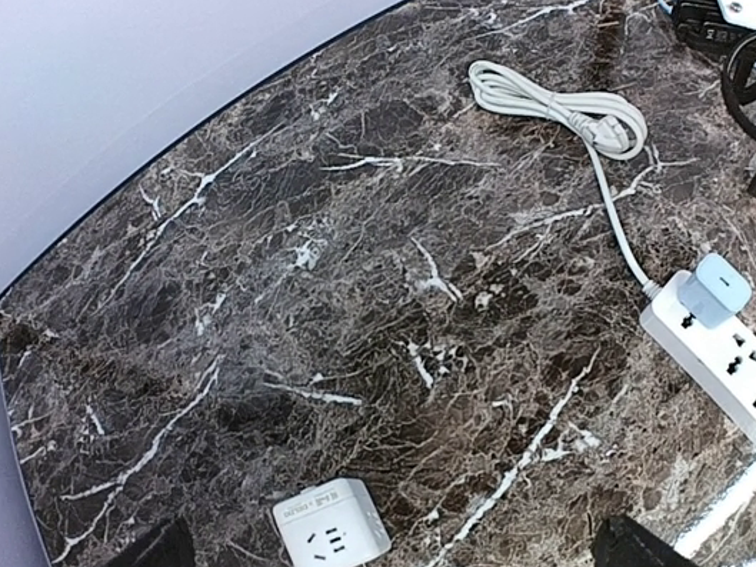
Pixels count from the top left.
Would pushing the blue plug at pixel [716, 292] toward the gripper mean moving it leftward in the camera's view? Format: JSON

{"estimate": "yes"}

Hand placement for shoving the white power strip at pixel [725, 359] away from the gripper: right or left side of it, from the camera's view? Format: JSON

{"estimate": "left"}

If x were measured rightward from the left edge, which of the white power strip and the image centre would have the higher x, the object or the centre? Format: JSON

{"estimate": "the object"}

